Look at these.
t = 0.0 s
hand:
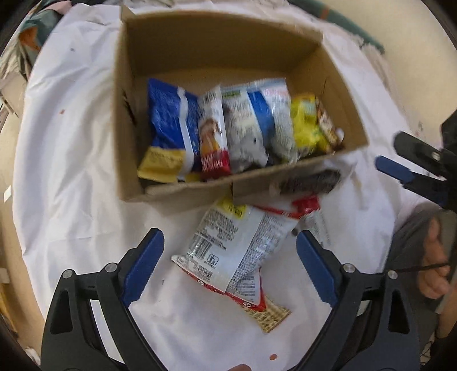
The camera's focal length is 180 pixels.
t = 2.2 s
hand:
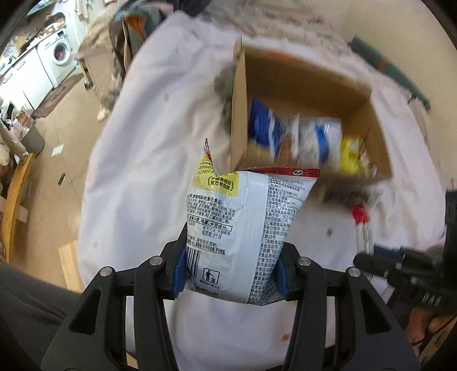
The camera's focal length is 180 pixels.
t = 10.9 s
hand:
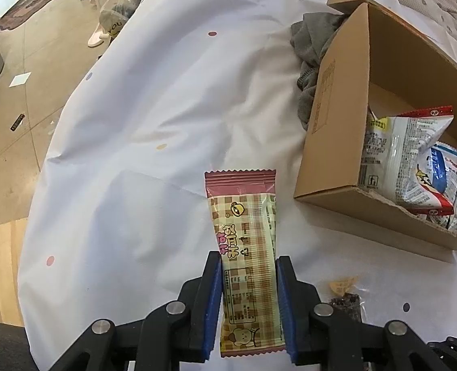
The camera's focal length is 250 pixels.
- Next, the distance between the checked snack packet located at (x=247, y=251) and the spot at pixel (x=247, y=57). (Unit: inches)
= 9.5
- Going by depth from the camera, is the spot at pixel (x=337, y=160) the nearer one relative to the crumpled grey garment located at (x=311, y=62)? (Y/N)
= Y.
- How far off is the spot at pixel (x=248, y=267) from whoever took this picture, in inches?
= 4.6
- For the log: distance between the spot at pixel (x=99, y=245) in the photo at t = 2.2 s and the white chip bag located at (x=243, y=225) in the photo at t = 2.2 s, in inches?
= 8.8
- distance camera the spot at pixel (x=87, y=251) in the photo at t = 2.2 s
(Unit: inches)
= 7.0
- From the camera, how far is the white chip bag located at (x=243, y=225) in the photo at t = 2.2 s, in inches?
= 3.4
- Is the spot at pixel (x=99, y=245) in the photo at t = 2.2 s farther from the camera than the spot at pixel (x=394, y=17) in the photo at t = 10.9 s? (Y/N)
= Y.
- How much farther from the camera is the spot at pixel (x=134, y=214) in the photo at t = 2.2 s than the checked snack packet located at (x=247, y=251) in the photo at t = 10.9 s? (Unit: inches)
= 3.9
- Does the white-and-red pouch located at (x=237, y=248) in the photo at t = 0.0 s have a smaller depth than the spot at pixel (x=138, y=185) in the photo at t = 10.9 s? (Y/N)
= Y.
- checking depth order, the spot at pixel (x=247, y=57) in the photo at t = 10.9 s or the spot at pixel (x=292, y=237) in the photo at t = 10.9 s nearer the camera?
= spot at pixel (x=292, y=237) in the photo at t = 10.9 s
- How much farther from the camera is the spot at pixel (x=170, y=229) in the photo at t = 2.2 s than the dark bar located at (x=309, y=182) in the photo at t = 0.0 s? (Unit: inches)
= 1.2
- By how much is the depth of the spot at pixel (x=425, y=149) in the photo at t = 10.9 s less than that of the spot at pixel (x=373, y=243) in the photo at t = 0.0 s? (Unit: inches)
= 2.7
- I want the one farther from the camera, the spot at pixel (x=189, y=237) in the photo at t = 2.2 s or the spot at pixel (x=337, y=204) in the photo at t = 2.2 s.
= spot at pixel (x=337, y=204) in the photo at t = 2.2 s
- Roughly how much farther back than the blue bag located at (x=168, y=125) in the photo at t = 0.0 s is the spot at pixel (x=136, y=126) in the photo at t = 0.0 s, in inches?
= 1.0
